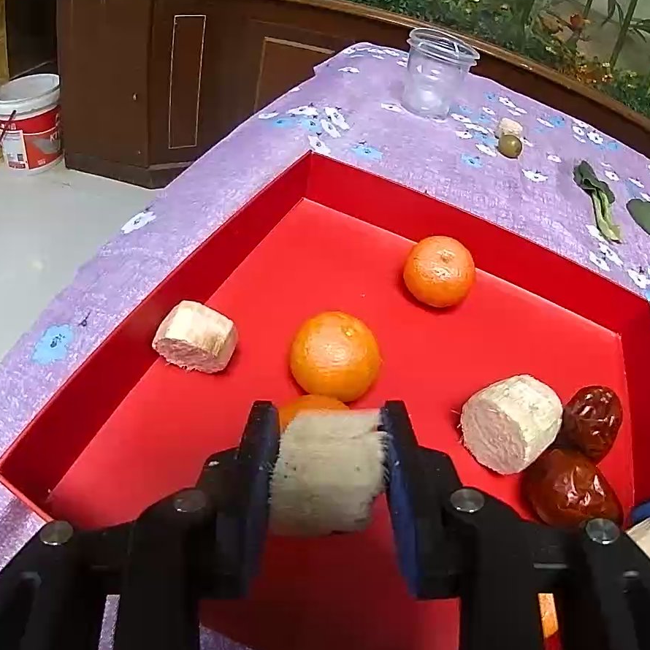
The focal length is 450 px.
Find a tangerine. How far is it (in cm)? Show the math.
Pixel: (337, 360)
Edges: (292, 346), (380, 364)
Apparent span = √((380 - 292)² + (364 - 346)²) = 90 px
Actual span ≈ 3.5 cm
Depth = focal length × actual span / apparent span = 450 × 3.5 / 90 = 17.5 cm
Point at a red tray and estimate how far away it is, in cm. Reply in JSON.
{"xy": [130, 429], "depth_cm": 14.9}
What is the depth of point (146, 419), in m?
0.154
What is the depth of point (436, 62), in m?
0.404
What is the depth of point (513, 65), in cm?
109.9
